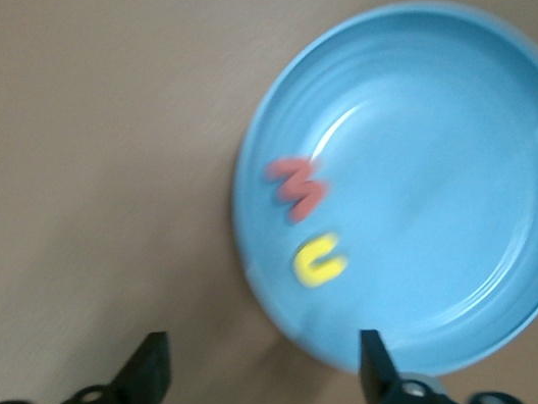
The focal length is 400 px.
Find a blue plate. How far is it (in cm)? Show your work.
Pixel: (436, 125)
Endpoints: (402, 368), (421, 3)
Span in pixels = sqrt((421 - 402)**2 + (368 - 3)**2) = 365 px
Physical span ~ 19.5 cm
Depth = focal length * physical span / span in pixels = 400 * 19.5 / 365 = 21.4 cm
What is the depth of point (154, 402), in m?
0.14
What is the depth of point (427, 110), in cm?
22.4
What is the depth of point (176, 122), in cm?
20.8
